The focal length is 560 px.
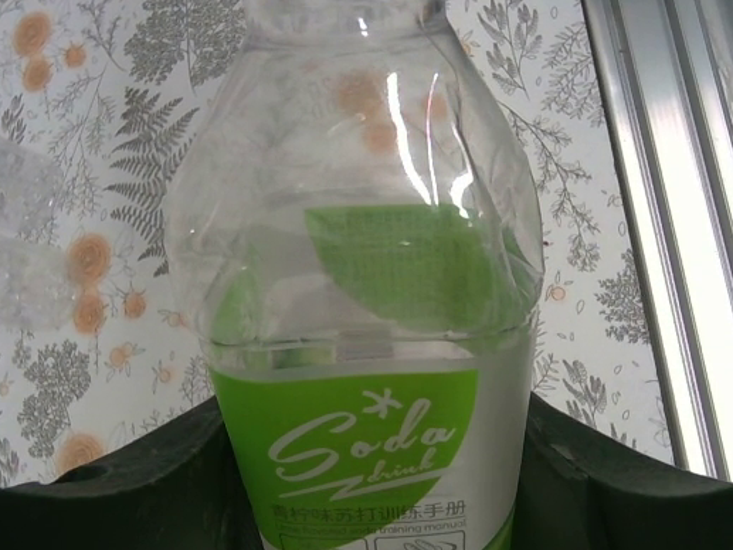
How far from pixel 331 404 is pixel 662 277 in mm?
285

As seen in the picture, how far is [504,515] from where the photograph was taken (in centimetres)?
9.5

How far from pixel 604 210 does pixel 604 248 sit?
23mm

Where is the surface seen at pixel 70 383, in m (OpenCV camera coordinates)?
(-0.215, 0.079, 0.401)

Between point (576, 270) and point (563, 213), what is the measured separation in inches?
1.38

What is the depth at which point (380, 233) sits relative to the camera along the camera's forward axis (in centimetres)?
7.5

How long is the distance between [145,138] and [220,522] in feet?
1.283

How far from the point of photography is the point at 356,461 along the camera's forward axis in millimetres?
82

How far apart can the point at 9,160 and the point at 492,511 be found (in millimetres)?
438

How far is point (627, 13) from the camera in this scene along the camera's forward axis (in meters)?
0.342

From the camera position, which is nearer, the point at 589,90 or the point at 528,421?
the point at 528,421

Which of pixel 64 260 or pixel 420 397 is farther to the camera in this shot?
pixel 64 260

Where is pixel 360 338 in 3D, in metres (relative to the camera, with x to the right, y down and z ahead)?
(-0.001, 0.009, 0.075)

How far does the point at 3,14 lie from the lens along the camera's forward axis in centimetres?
49.6

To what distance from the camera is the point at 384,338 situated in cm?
7.5

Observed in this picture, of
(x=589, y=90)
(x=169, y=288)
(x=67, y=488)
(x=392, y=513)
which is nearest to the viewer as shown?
(x=67, y=488)

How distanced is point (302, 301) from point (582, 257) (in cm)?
27.9

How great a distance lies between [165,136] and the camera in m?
0.421

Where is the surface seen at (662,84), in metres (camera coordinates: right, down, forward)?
(0.175, -0.112, 0.327)

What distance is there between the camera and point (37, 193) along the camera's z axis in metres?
0.439

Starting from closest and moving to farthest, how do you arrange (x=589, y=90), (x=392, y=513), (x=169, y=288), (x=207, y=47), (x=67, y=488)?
(x=67, y=488), (x=392, y=513), (x=589, y=90), (x=169, y=288), (x=207, y=47)

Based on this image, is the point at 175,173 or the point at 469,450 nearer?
the point at 469,450

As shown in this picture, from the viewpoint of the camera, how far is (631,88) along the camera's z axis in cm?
33.2
